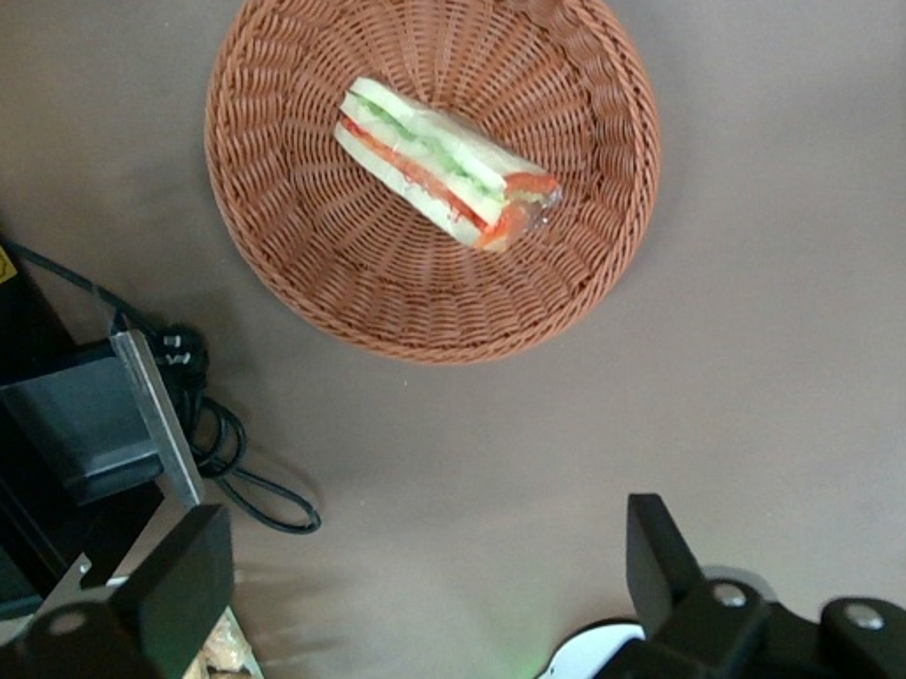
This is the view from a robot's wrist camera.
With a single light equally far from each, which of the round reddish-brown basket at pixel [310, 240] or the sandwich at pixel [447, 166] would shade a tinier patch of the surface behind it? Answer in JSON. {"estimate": "the sandwich"}
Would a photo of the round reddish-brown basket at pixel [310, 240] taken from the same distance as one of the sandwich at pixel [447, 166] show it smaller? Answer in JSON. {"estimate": "no"}
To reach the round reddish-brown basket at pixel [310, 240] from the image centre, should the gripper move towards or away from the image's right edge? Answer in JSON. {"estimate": "away from"}
